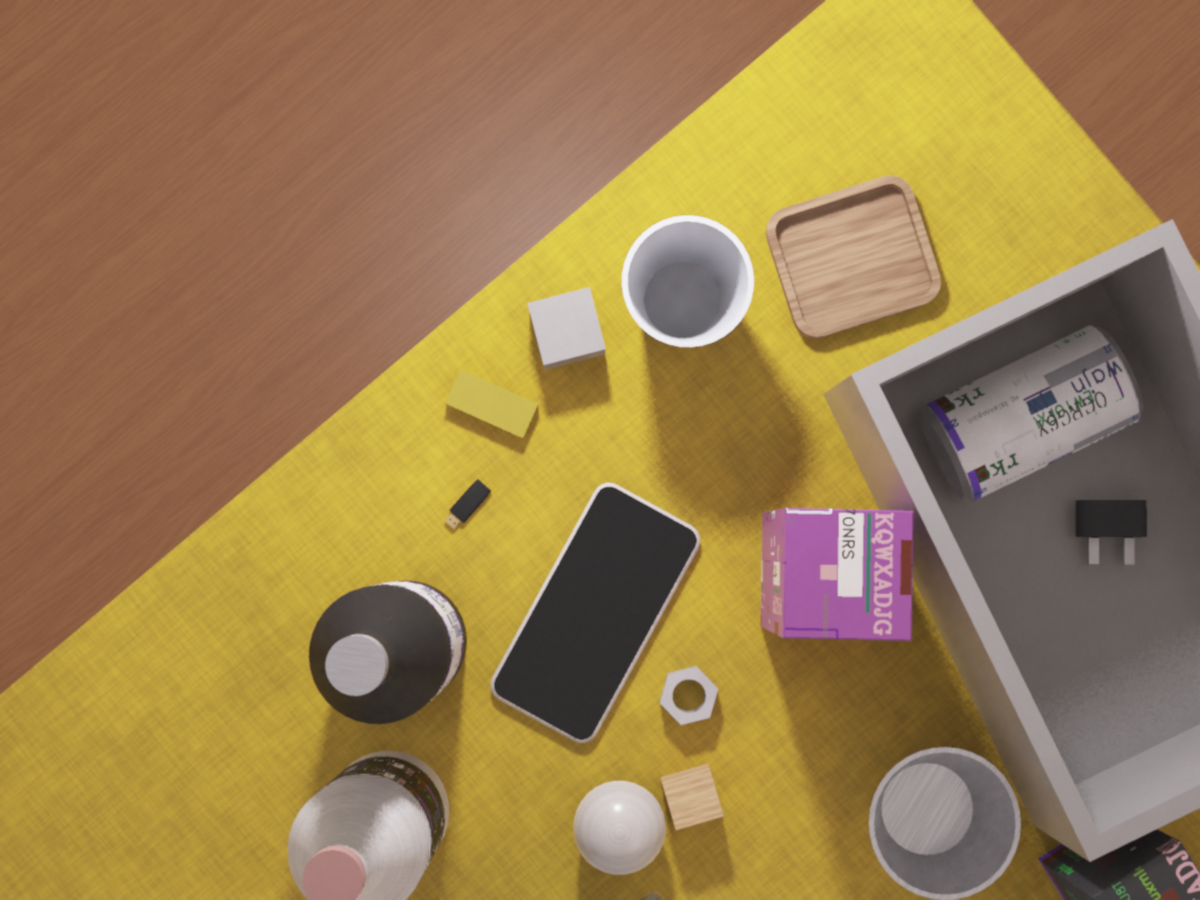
Q1. What's the z-distance of the can located at (x=1032, y=412) from the camera? Answer in feet. A rough figure will do.
A1. 5 feet

Q2. I'm wondering how far the cube located at (x=692, y=796) is from pixel (x=493, y=263). Answer in feet. A rough figure will do.
A2. 3 feet

Q3. Need depth of the cube located at (x=692, y=796) from the camera. Answer in feet. A rough figure will do.
A3. 5 feet

Q4. How far is the can located at (x=1032, y=412) from the plug located at (x=467, y=503)? Answer in feet. A rough figure will do.
A4. 1 foot

Q5. I need to know: is the plug located at (x=467, y=503) over 3 feet from the camera? (Y/N)
A5. Y

Q6. What's the camera depth reading for pixel (x=1009, y=484)? Answer in feet. A rough figure will do.
A6. 5 feet

Q7. Pixel (x=1102, y=27) to pixel (x=726, y=266), how far? Answer in feet. A rough figure will do.
A7. 4 feet

